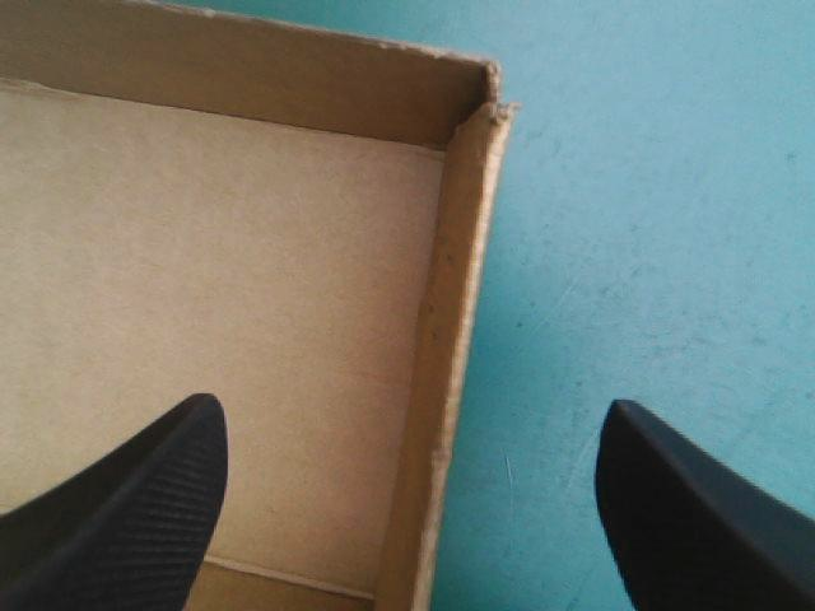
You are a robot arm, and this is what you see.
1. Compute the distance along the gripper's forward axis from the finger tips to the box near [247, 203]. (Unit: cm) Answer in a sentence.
The axial distance from the jaws to the box near [247, 203] is 14.5 centimetres.
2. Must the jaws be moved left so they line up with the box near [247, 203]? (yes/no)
yes
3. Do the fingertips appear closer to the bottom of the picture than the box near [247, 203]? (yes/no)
Yes.
